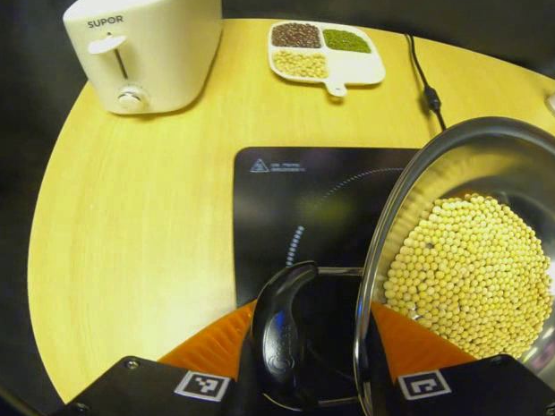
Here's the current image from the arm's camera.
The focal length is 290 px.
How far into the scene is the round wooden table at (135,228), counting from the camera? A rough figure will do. 231 millimeters
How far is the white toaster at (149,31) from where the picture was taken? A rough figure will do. 155 millimeters
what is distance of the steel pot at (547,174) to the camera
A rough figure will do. 151 millimeters
